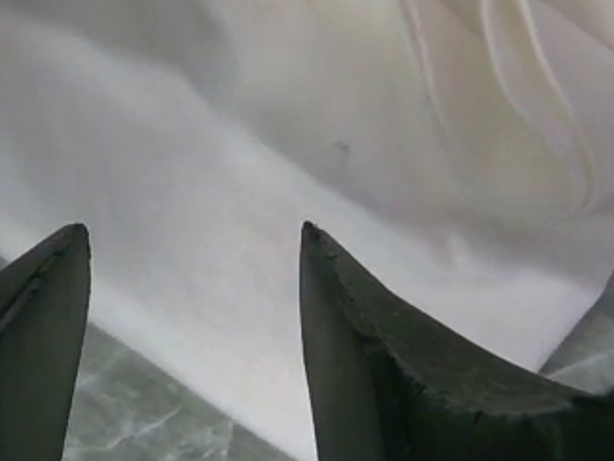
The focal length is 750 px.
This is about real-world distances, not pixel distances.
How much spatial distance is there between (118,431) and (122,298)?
10.2cm

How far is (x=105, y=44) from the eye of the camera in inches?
7.64

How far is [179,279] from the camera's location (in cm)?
22.1

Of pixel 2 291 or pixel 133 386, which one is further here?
pixel 133 386

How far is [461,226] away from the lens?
17.1 cm

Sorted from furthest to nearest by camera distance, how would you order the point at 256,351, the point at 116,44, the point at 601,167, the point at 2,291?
the point at 256,351 → the point at 116,44 → the point at 601,167 → the point at 2,291

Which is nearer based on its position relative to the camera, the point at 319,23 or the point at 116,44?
the point at 319,23

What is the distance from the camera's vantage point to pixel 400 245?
0.182 meters

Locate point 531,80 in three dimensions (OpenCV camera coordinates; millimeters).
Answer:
(43, -29, 146)

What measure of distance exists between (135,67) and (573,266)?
117mm

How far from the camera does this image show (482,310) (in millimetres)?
181

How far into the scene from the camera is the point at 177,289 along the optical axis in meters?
0.222

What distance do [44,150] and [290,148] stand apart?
0.087 metres

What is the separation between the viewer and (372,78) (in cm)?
16.3

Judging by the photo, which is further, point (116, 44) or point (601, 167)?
point (116, 44)

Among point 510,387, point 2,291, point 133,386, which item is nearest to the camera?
point 510,387

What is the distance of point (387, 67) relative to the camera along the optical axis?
161mm

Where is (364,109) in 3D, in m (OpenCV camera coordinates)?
(0.013, -0.027, 0.167)

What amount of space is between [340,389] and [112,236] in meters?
0.137

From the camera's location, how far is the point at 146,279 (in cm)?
22.3

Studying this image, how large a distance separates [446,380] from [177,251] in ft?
0.486

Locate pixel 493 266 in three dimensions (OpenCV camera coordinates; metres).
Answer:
(0.041, 0.008, 0.174)

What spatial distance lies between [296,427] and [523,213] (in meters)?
0.103
